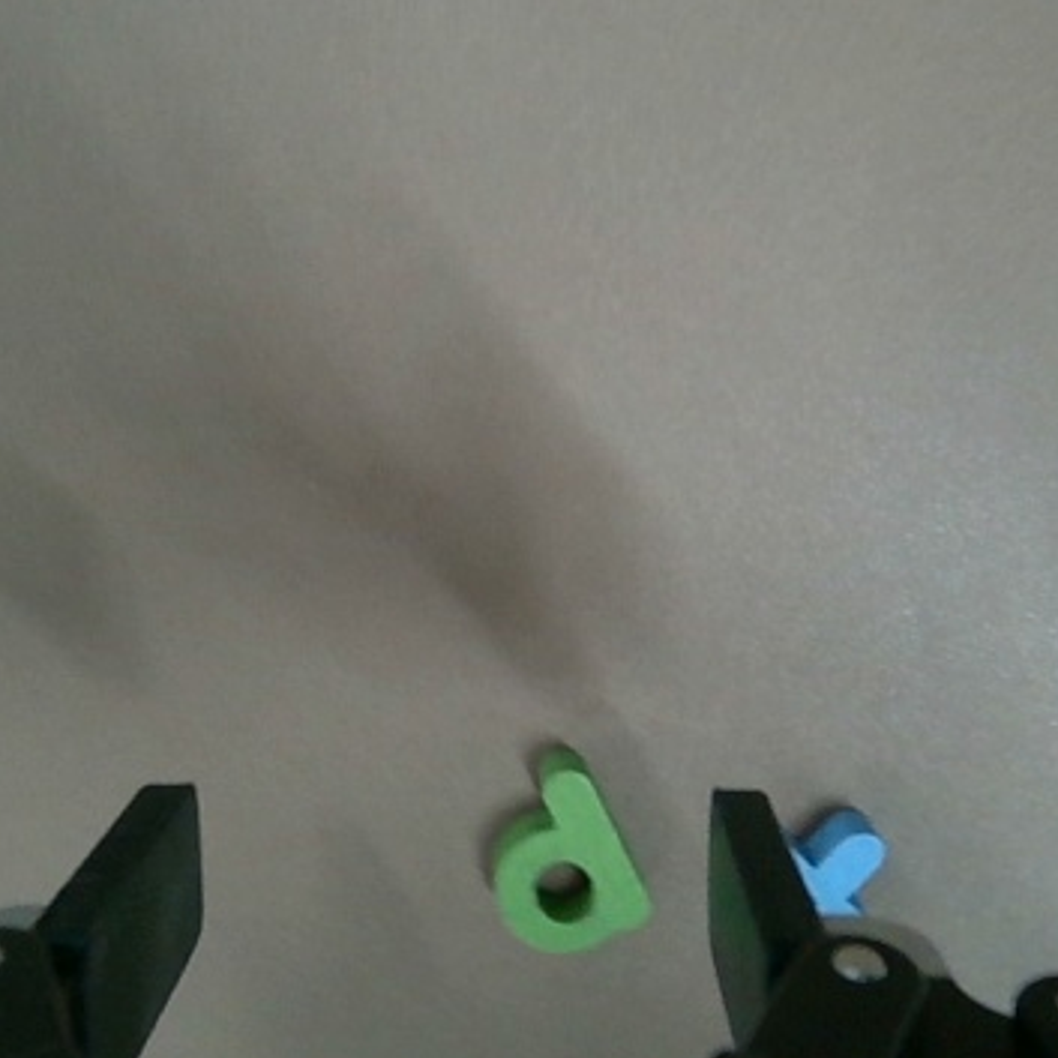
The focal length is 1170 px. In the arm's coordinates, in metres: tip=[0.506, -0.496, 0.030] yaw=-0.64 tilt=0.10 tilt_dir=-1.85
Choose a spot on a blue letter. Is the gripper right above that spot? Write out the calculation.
Blue letter: pixel (840, 858)
Where the gripper would land: (457, 759)
Offset right in the image ≈ 0.065 m
Offset up in the image ≈ -0.017 m
Image right, in the arm's axes = (cos(yaw), sin(yaw)) = (cos(-0.64), sin(-0.64)) = (0.802, -0.597)
Image up, in the arm's axes = (-sin(yaw), cos(yaw)) = (0.597, 0.802)
Move = offset right * image right + offset up * image up = 0.065 * (0.802, -0.597) + (-0.017) * (0.597, 0.802) = (0.042, -0.052) m
Goal = tip + move = (0.506, -0.496) + (0.042, -0.052) = (0.548, -0.548) m
Length of the move = sqrt(0.042^2 + (-0.052)^2) = 0.067 m
Lined up (within 0.02 m)? 0.067 >= 0.02, so no
